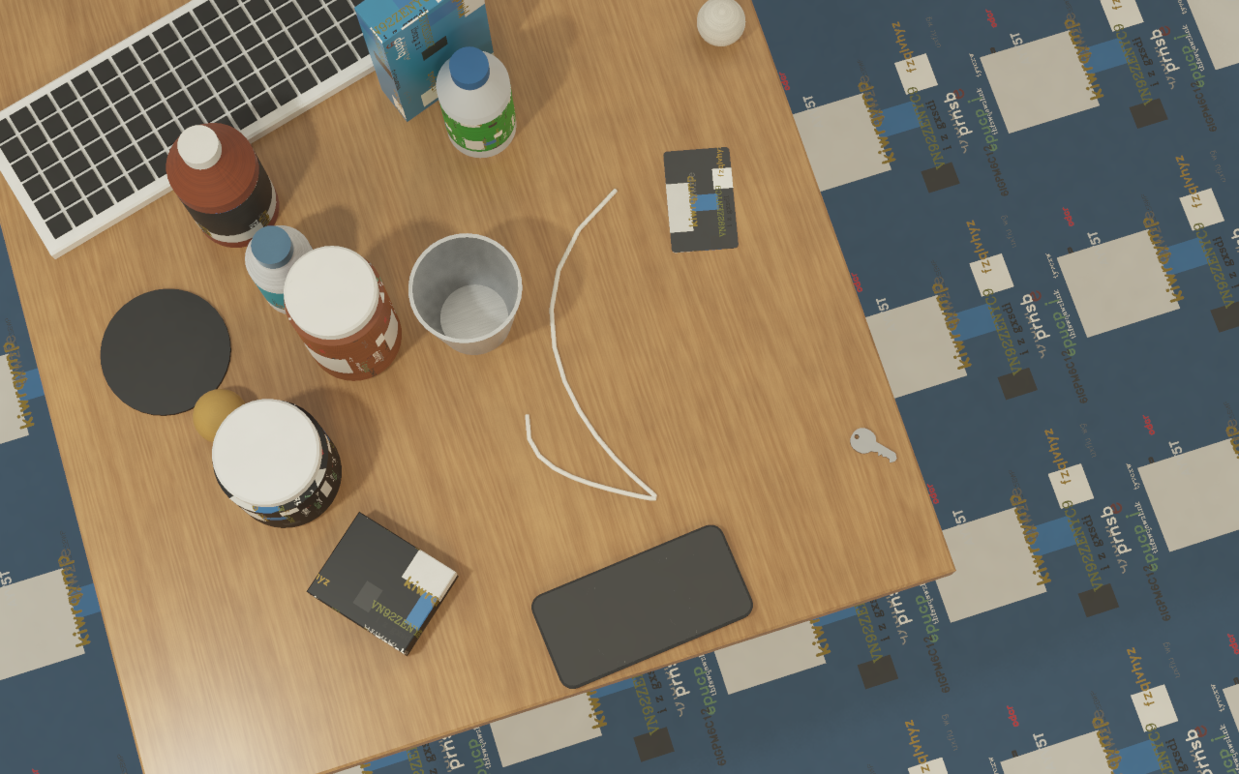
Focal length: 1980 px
From the lens, point (48, 446) is about 248cm away.
Of the ball located at (214, 411) and point (1103, 555), the one with the larger depth is point (1103, 555).
The jar located at (343, 312) and the ball located at (214, 411) are 16cm apart.
The jar located at (343, 312) appears at a camera distance of 143cm.
From the viewpoint of this photo, the phone located at (642, 607) is 152cm away.
